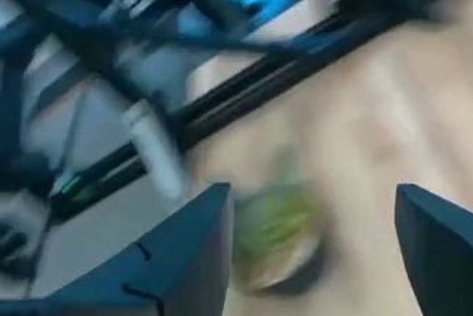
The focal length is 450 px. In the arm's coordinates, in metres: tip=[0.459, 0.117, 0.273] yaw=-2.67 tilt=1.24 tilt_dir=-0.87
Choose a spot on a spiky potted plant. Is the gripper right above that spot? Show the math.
Spiky potted plant: pixel (277, 241)
Spot straight below the gripper: below the image
Error right in the image ≈ -0.154 m
Error up in the image ≈ 0.149 m
Image right, in the arm's axes = (cos(yaw), sin(yaw)) = (cos(-2.67), sin(-2.67)) = (-0.891, -0.454)
Image up, in the arm's axes = (-sin(yaw), cos(yaw)) = (0.454, -0.891)
Move = error right · image right + error up · image up = -0.154 · (-0.891, -0.454) + 0.149 · (0.454, -0.891) = (0.205, -0.063) m
Target = tip + move = (0.459, 0.117) + (0.205, -0.063) = (0.664, 0.054) m
Length of the move = √(0.205² + (-0.063)²) = 0.214 m
Lined up (within 0.02 m)? 0.214 ≥ 0.02, so no
